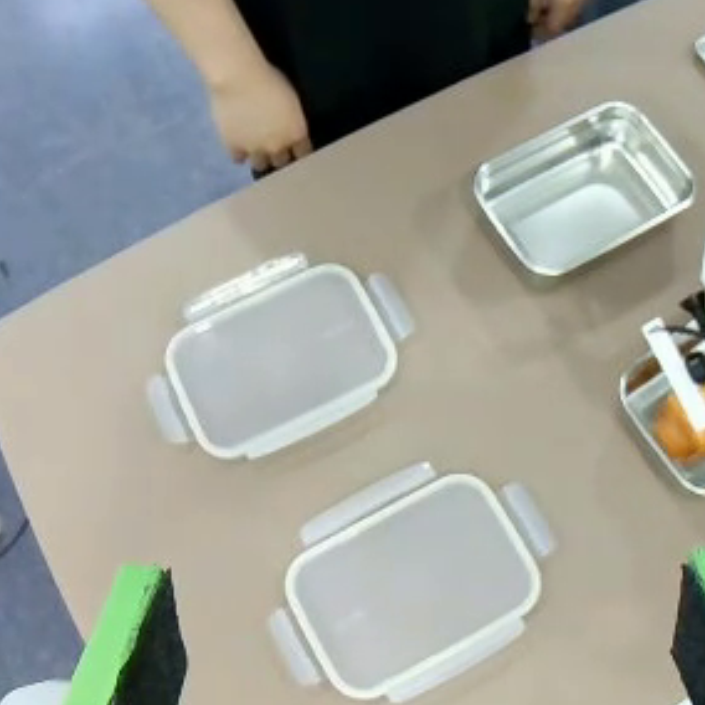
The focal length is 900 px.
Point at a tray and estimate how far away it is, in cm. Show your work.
Pixel: (604, 179)
Edges: (554, 130), (615, 247)
Apparent span = sqrt((615 - 554)^2 + (247 - 130)^2) = 132 px
Physical span: about 12.2 cm
Distance from the camera = focal length * physical span / apparent span = 900 * 12.2 / 132 = 83.2 cm
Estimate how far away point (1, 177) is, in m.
1.879
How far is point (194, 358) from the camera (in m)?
0.774
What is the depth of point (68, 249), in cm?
181.2
